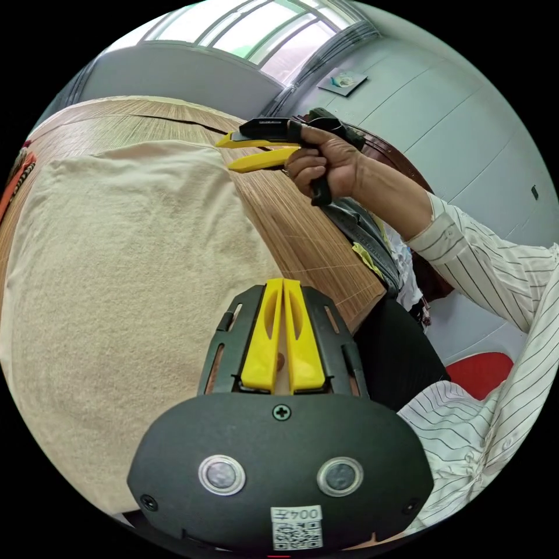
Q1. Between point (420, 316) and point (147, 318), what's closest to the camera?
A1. Point (147, 318).

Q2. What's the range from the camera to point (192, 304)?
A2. ~5.0 in.

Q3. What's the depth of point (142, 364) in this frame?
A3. ~3.0 in.

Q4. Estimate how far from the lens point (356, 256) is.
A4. ~19.7 in.

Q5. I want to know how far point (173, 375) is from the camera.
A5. ~3.4 in.

